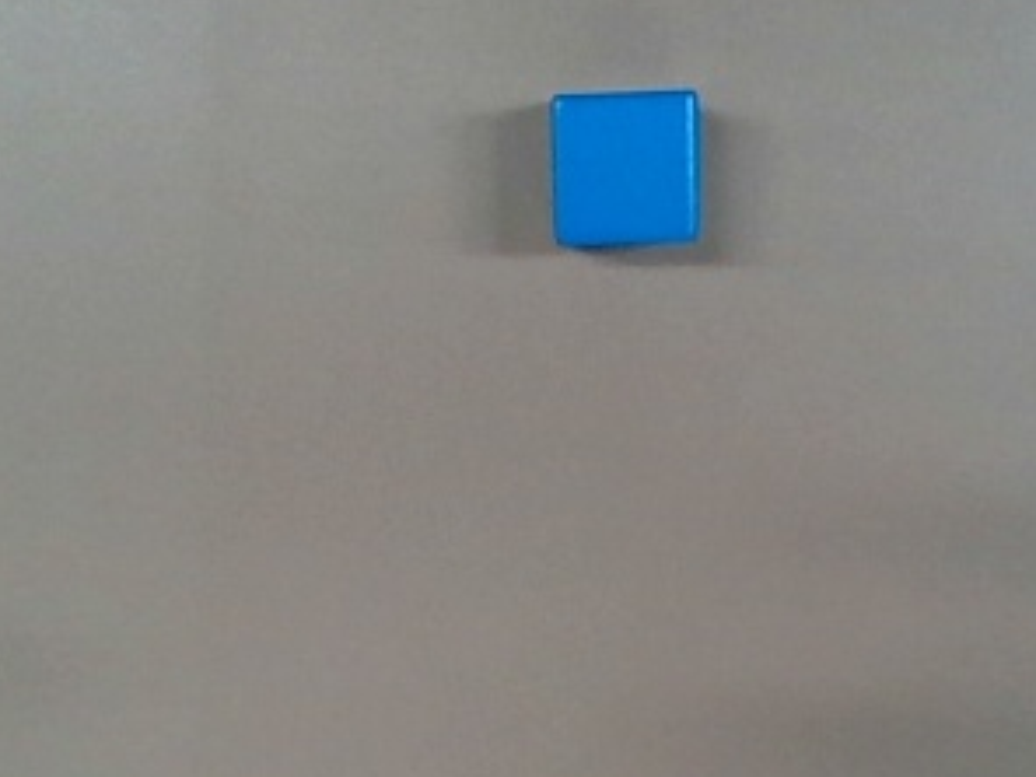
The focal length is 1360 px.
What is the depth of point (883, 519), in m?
0.542
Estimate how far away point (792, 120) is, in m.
0.499
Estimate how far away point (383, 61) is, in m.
0.493
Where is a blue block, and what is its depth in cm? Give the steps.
Pixel: (624, 148)
Edges: (626, 92), (626, 246)
Size in pixels = 246 - 92 = 154 px
Real size ~ 5.0 cm
Distance = focal length * real size / size in pixels = 1360 * 5.0 / 154 = 44.2 cm
